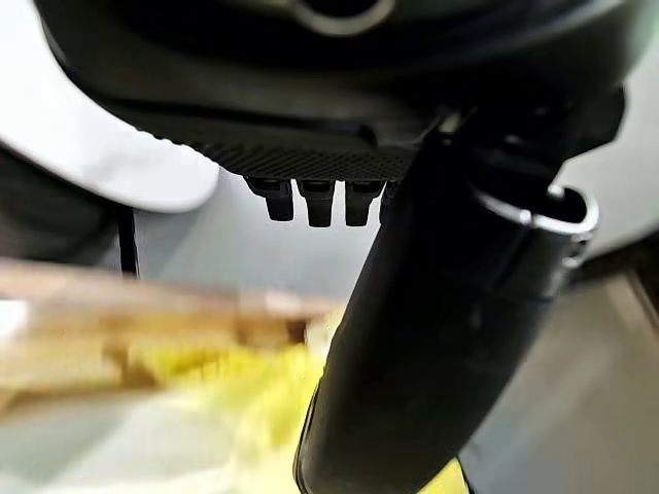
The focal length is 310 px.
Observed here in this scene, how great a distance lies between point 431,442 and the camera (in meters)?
0.067

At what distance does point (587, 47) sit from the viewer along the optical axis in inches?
1.58

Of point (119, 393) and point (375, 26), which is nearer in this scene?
point (375, 26)

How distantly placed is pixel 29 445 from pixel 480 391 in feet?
0.381

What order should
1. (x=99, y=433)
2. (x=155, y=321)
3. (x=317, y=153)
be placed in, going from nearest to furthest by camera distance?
(x=317, y=153)
(x=99, y=433)
(x=155, y=321)

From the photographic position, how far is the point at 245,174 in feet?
0.278

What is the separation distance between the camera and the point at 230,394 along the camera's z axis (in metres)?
0.150

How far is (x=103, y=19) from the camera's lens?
42 mm

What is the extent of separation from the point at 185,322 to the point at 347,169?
0.132 meters

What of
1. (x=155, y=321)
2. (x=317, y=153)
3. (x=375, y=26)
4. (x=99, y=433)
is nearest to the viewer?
(x=375, y=26)

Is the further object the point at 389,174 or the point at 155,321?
the point at 155,321

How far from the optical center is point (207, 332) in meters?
0.174

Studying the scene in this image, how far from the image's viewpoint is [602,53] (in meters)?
0.041

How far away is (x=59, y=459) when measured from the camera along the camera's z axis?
0.283ft

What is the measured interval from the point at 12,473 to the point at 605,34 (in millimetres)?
149

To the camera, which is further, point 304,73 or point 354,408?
point 354,408

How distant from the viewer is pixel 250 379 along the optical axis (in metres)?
0.168

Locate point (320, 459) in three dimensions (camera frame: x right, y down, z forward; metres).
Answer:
(-0.007, 0.055, 0.086)

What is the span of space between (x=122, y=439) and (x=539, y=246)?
13.3 centimetres

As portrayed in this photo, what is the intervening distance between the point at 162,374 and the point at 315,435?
0.296 ft

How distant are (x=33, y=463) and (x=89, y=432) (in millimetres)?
17

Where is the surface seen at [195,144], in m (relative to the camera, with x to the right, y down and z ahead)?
(-0.033, -0.025, 0.068)

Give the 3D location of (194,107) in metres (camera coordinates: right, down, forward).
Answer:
(-0.026, -0.027, 0.054)
